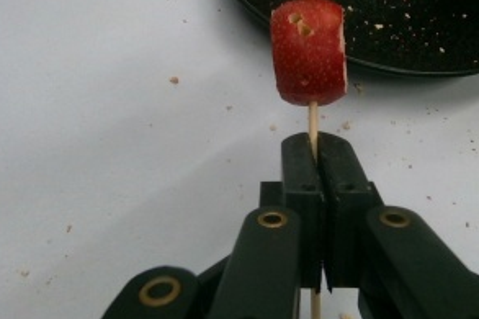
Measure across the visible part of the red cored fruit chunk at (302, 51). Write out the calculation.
Actual size ≈ 1.8 cm
Edge pixels: (274, 54), (344, 49)
Size in pixels = √((344 - 274)² + (54 - 49)²) = 70 px
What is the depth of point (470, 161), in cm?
17.6
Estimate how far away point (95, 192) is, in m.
0.14
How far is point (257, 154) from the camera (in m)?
0.16
